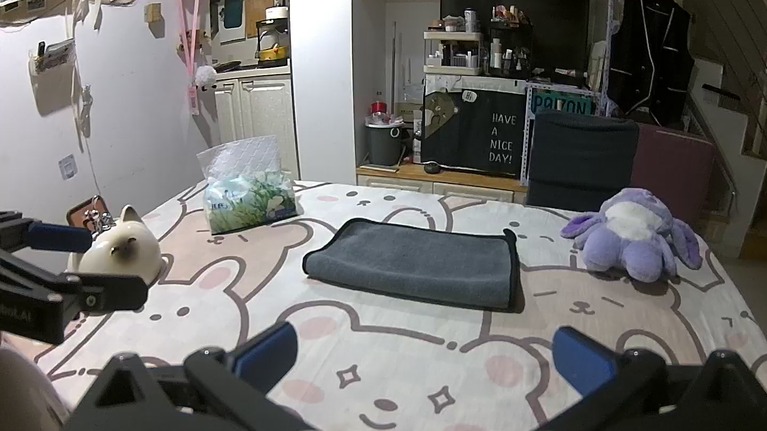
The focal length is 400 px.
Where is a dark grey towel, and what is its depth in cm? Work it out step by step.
Location: (427, 265)
Endpoints: (306, 254), (518, 270)
Span in the image = √((518 - 306)² + (270 - 254)²) = 213 px
True span ≈ 30.5 cm
Distance from the camera = focal length × true span / span in the image = 400 × 30.5 / 213 = 57.3 cm
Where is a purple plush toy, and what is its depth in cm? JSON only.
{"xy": [632, 232], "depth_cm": 56.4}
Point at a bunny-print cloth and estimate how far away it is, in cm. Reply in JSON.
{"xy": [380, 364], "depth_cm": 42.1}
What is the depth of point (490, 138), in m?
2.27
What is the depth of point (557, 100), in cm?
201.7
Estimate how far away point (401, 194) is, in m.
0.83
